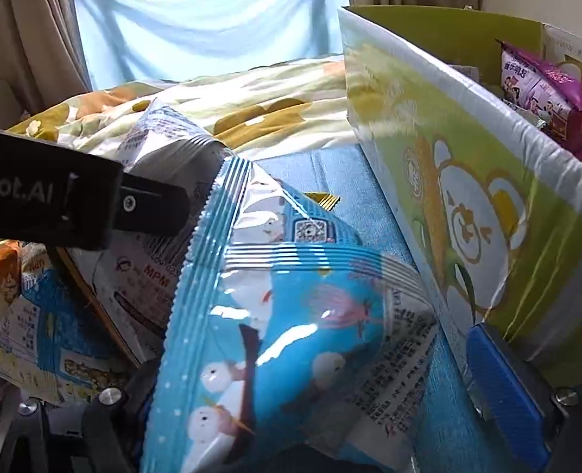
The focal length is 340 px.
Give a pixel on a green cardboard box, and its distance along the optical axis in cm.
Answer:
(514, 234), 7.7 cm

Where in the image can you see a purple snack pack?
(546, 93)

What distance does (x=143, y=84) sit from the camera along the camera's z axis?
105.3 cm

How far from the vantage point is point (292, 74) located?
856mm

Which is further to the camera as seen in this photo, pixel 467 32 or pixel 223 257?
pixel 467 32

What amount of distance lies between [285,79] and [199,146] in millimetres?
807

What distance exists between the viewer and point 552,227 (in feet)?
0.20

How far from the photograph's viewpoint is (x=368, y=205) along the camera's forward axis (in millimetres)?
227

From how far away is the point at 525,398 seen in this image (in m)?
0.06

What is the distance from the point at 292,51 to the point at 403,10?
1.18 metres

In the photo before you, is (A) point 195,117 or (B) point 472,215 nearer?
(B) point 472,215

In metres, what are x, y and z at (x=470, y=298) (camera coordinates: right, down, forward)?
(0.068, 0.024, 0.112)

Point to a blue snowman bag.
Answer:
[280,342]

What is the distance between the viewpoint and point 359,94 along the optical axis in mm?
233

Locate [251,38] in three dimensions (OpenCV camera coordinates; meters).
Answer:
(-0.188, -0.813, 1.208)

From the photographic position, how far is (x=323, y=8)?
115.0 cm

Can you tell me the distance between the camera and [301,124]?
2.103ft

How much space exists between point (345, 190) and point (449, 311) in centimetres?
13.0

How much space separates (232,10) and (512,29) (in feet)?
3.99

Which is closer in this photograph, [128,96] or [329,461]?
[329,461]
